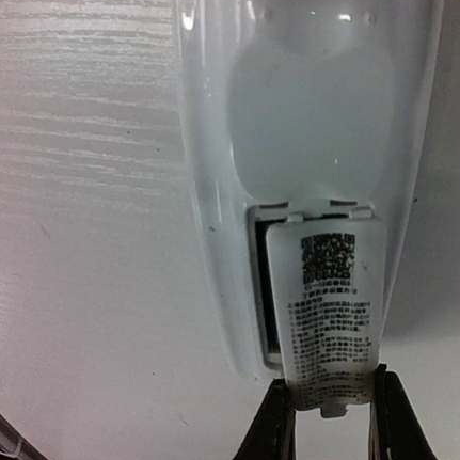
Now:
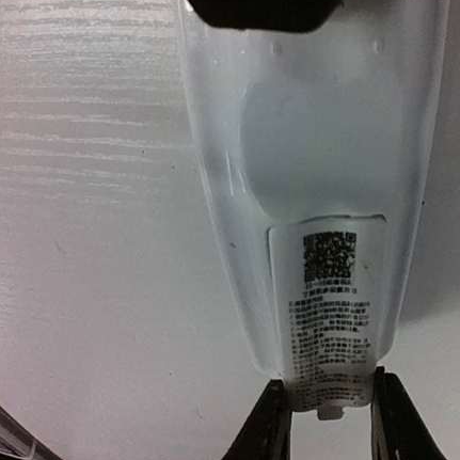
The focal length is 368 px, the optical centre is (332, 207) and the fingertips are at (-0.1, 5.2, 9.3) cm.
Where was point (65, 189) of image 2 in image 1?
[52, 169]
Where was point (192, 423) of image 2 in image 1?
[177, 428]
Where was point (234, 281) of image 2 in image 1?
[212, 269]
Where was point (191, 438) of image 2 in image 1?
[177, 444]
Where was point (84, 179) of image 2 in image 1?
[72, 160]
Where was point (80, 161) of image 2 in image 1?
[68, 141]
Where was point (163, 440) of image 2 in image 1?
[149, 445]
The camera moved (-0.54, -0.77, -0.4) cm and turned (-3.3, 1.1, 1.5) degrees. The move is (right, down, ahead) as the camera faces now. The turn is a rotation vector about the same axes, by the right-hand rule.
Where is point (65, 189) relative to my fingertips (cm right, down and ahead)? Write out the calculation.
In image 1: (52, 169)
Lens distortion: noticeable, but triangulation still works here
Without the rotation = (52, 169) rotated by (3.3, -1.1, -1.5) degrees = (37, 154)
Disparity in y = 154 - 189 = -35 px
Pixels from centre = 154 - 207 = -53 px
Depth = (focal length * move down - pixels from centre * move ahead) / disparity = (368 * (-0.77) - (-53) * (-0.4)) / (-35) = (-283.36 - 21.2) / (-35) = -304.56 / (-35) = 8.7 cm
Right of the camera ≈ -7.7 cm
Down from the camera ≈ -0.5 cm
Offset = (right, down, depth) - fingertips = (-7.7, -0.5, 8.7) - (-0.1, 5.2, 9.3) = (-7.6, -5.7, -0.6) cm
Between the fingers? no
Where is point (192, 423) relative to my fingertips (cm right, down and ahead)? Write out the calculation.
In image 1: (177, 428)
Lens distortion: too large to triangulate
Depth ≈ 17.6 cm
Right of the camera ≈ -8.1 cm
Down from the camera ≈ 12.4 cm
Offset = (right, down, depth) - fingertips = (-8.1, 12.4, 17.6) - (-0.1, 5.2, 9.3) = (-8.0, 7.2, 8.3) cm
Between the fingers? no
